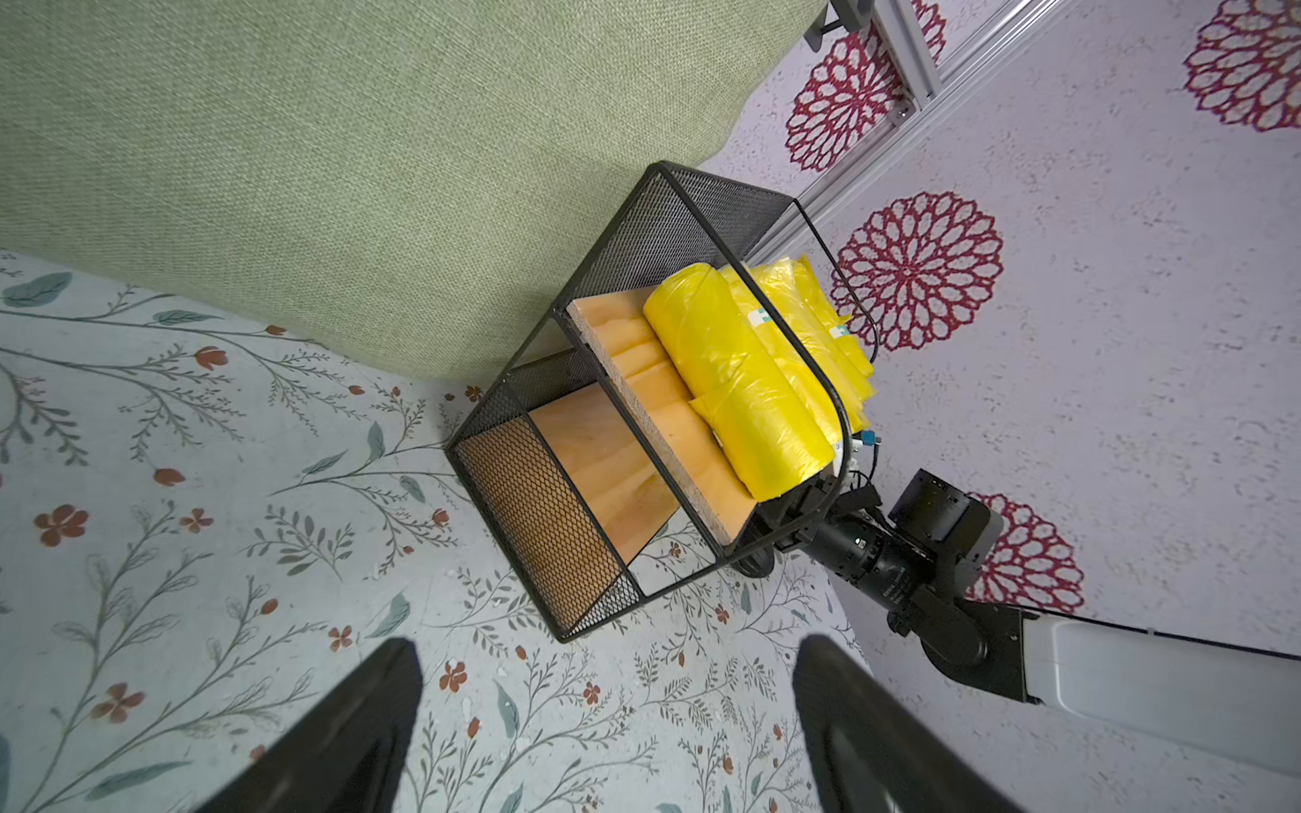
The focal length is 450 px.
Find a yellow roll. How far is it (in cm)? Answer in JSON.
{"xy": [774, 444], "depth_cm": 24.8}
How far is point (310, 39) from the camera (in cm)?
17.2
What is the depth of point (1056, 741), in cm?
50.1
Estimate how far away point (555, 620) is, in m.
0.33
